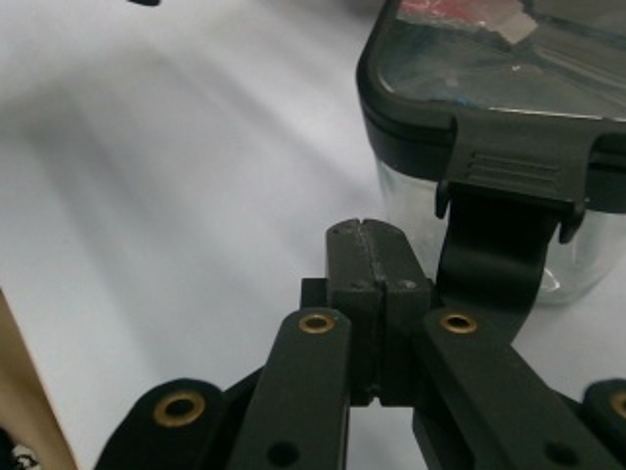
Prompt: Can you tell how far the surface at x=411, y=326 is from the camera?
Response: 7.4 centimetres

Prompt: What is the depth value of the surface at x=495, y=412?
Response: 4.9 centimetres

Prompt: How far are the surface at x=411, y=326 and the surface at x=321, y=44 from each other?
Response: 20.0 centimetres

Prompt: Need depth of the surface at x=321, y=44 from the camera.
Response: 23.3 centimetres

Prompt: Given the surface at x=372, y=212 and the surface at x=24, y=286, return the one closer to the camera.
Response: The surface at x=372, y=212

